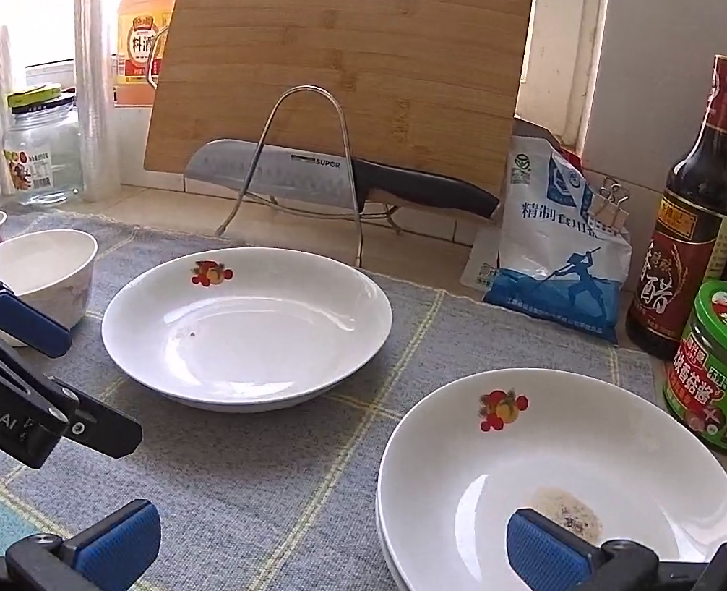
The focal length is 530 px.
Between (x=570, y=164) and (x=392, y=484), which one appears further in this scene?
(x=570, y=164)

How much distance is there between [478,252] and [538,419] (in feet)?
0.742

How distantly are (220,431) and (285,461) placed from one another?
43 millimetres

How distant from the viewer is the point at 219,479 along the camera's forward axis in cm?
24.8

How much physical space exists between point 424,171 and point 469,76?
0.098 meters

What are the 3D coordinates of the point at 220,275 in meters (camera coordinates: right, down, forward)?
(-0.108, -0.016, 0.400)

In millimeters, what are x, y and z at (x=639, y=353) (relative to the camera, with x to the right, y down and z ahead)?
(221, 39, 389)

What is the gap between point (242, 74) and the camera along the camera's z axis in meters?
0.490

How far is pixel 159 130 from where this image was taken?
521mm

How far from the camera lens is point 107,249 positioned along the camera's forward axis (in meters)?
0.475

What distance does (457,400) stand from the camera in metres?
0.265

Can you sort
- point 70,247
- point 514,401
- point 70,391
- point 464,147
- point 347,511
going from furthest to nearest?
point 464,147 → point 70,247 → point 514,401 → point 347,511 → point 70,391

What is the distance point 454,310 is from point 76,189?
19.67 inches

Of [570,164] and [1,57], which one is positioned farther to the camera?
[1,57]

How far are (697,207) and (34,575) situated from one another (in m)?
0.421

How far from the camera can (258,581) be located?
0.201 meters

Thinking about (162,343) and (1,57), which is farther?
(1,57)

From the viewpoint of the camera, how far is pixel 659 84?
414 mm

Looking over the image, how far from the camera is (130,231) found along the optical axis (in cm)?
50.3

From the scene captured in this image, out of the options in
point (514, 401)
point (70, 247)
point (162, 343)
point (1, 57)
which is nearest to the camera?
point (514, 401)

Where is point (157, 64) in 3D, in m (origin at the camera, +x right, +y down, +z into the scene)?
(-0.242, -0.291, 0.581)

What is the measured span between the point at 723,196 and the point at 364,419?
12.12 inches

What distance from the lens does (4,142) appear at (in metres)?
0.562
